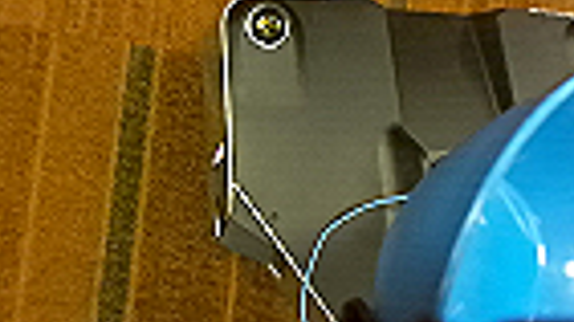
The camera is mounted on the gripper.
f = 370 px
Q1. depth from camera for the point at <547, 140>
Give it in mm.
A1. About 147 millimeters from the camera.

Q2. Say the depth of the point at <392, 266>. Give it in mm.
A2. It's about 128 millimeters away.

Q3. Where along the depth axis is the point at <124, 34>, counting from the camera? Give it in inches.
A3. The camera is 27.8 inches from the point at <124, 34>.

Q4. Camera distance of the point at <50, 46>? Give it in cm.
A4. Looks like 68.4 centimeters.

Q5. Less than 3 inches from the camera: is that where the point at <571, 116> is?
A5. Nope

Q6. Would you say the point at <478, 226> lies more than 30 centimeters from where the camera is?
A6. Nope

